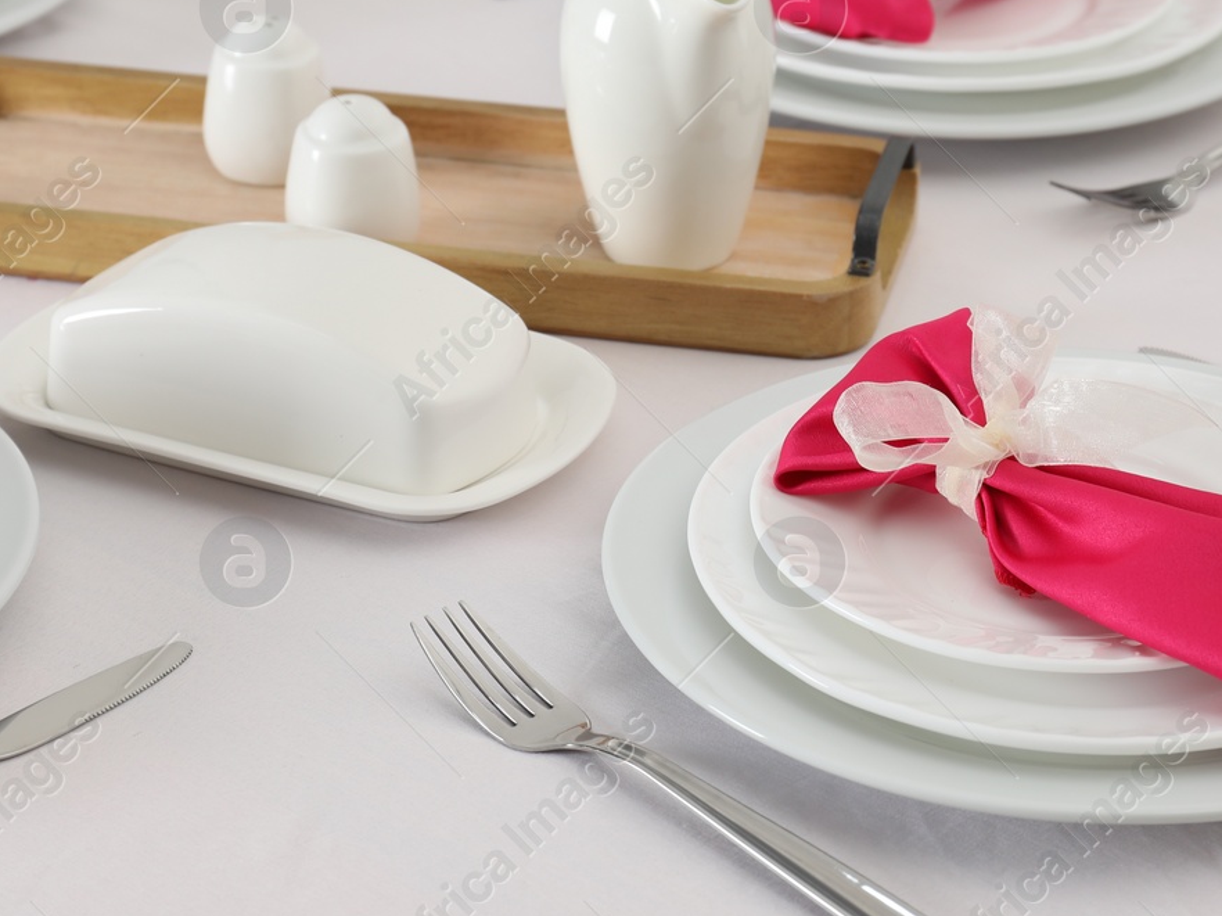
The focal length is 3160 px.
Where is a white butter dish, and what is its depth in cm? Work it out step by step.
Pixel: (305, 370)
Edges: (9, 334), (607, 410)
Apparent size = √((607 − 9)² + (410 − 334)²) = 603 px
Physical size ≈ 18.7 cm
Distance = focal length × physical size / apparent size = 3160 × 18.7 / 603 = 98.0 cm
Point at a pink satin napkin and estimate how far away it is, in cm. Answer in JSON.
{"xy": [1136, 525], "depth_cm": 88.7}
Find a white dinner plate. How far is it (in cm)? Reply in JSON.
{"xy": [1014, 773], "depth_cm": 84.0}
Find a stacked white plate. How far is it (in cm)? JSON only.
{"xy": [1041, 674], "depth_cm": 86.2}
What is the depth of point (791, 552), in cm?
90.1
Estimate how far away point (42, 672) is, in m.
0.90
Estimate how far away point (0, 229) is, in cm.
110.1
